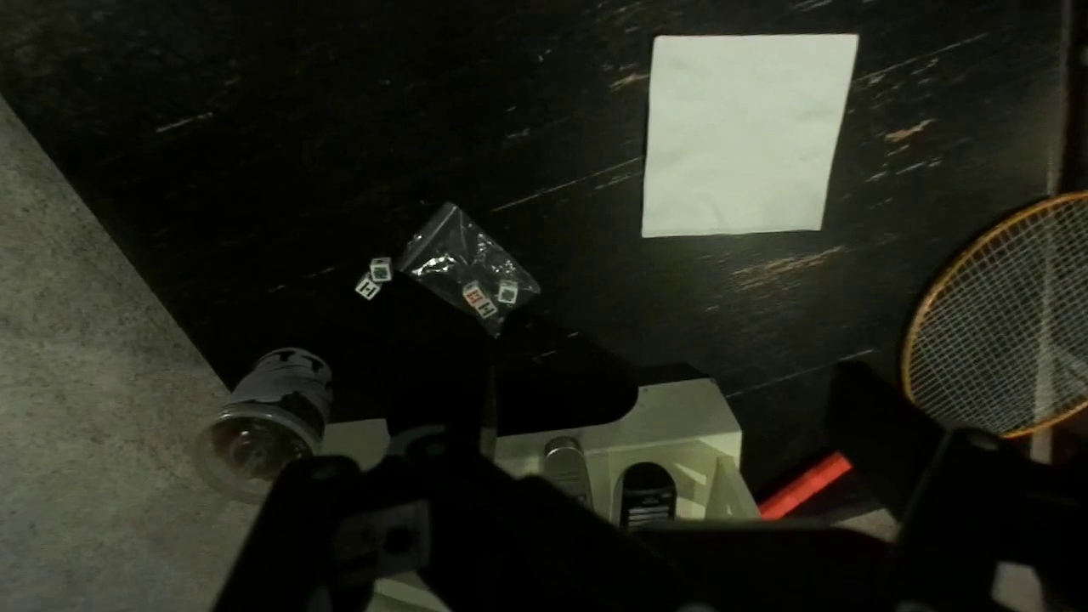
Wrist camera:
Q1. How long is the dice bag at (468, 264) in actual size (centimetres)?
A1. 11.2 cm

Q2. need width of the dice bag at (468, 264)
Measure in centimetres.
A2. 7.4 cm

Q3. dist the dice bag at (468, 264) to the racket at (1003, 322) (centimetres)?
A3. 52.5 cm

